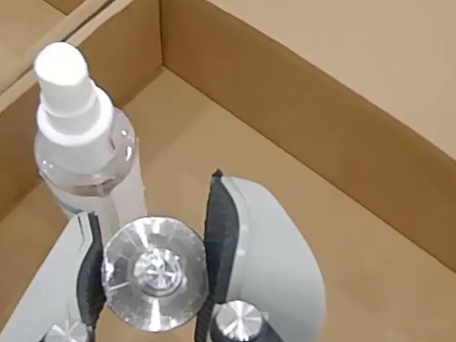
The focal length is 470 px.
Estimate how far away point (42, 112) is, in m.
0.157
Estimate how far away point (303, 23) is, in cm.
24.3
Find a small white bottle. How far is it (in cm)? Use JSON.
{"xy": [83, 143], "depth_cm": 15.7}
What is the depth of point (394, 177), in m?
0.234
